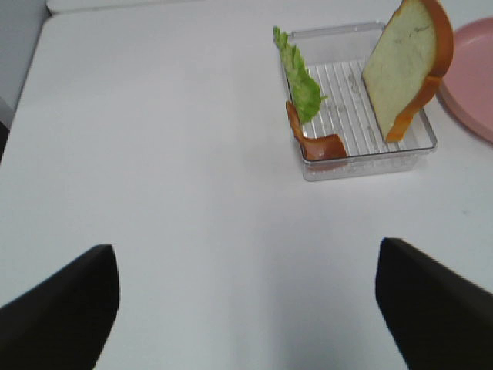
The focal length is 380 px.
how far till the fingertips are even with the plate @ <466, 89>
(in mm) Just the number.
356
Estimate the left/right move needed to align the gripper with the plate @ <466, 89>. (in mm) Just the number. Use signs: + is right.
+269
